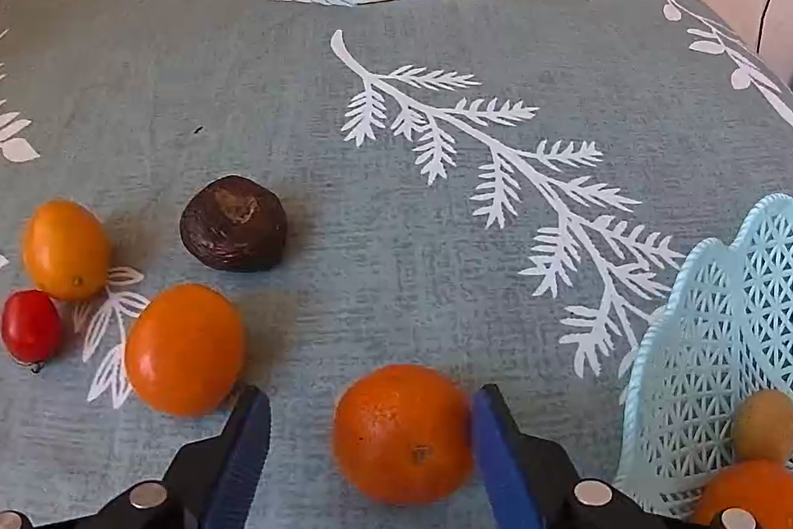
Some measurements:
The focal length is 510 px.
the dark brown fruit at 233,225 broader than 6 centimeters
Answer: Nope.
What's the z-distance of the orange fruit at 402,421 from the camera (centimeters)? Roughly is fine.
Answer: It's about 12 centimeters away.
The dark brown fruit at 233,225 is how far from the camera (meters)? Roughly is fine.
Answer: 0.18 meters or so.
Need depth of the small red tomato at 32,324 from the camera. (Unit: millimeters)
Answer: I'd say 157 millimeters.
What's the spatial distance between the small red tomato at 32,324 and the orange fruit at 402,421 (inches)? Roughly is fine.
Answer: My estimate is 5 inches.
